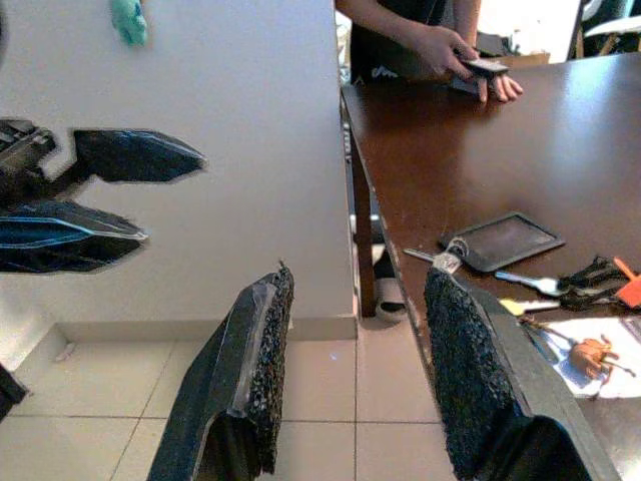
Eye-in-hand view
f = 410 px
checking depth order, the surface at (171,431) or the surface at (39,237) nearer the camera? the surface at (171,431)
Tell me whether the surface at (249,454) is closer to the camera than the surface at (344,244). yes
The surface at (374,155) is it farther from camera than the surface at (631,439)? yes
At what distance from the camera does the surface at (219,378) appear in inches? approx. 2.8 inches
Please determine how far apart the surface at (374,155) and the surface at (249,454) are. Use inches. approx. 22.1 inches
